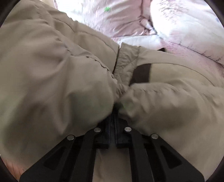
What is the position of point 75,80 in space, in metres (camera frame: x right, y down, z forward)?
(-0.037, -0.011, 0.082)

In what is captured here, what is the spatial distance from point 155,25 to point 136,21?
81 millimetres

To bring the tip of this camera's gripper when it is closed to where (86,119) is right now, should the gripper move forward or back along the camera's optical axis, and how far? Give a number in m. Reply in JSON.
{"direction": "back", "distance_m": 0.043}

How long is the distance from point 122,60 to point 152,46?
139mm

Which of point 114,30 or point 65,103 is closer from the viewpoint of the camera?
point 65,103

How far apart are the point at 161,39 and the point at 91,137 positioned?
32.7 centimetres

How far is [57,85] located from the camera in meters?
0.074

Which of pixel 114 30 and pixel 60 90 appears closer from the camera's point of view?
pixel 60 90

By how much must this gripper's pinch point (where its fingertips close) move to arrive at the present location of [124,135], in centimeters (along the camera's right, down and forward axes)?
(1.0, 0.3, -6.0)

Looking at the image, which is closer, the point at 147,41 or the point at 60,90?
the point at 60,90

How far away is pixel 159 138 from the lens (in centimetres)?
5.9

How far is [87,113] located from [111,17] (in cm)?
30.3

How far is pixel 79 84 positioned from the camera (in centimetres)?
8.2

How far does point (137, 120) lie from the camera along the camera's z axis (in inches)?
3.55

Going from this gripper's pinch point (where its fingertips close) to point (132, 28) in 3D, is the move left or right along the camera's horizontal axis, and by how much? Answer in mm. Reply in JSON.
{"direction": "right", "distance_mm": 72}

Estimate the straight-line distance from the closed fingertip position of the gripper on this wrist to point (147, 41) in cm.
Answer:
25.1

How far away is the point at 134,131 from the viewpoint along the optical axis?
0.070 meters

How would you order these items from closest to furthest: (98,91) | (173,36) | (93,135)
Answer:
(93,135), (98,91), (173,36)

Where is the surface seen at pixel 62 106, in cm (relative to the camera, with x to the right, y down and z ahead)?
(-5.1, 1.5, 7.7)

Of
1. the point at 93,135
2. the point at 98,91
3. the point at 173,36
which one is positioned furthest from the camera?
the point at 173,36

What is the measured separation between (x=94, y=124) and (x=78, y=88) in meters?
0.043

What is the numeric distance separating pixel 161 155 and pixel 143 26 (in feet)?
1.161

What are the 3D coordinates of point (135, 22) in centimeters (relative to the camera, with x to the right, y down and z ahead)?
(8.3, -24.5, 22.2)

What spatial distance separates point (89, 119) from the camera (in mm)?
87

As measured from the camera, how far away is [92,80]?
0.285 ft

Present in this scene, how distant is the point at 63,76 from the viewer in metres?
0.079

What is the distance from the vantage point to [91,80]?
87 millimetres
